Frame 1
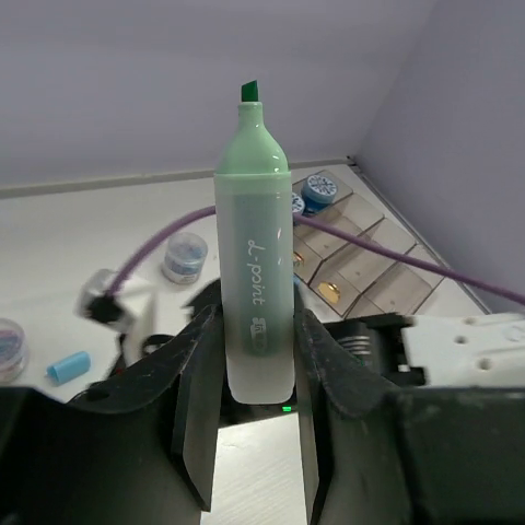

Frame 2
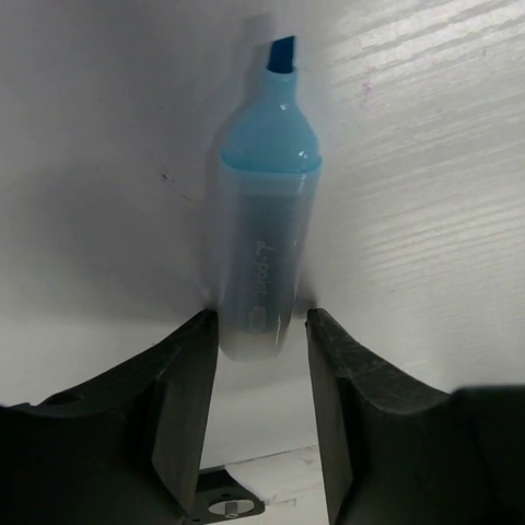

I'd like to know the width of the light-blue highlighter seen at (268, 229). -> It's about 2.3 centimeters across.
